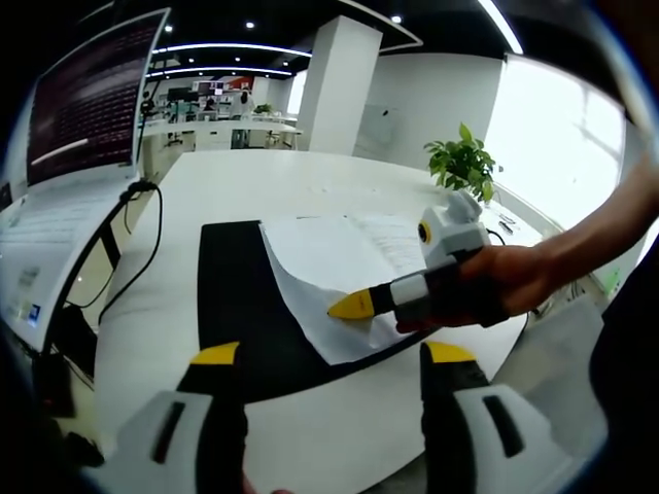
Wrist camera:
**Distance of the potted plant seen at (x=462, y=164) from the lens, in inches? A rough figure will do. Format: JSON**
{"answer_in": 32}

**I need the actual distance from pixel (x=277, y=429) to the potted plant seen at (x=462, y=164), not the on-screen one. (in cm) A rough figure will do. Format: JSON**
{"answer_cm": 107}

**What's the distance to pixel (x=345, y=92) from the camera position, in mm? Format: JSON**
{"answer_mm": 2382}

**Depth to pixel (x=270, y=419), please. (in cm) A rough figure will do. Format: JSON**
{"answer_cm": 14}

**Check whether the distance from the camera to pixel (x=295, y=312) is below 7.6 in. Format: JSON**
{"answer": false}

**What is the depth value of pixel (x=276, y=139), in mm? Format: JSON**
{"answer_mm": 4662}

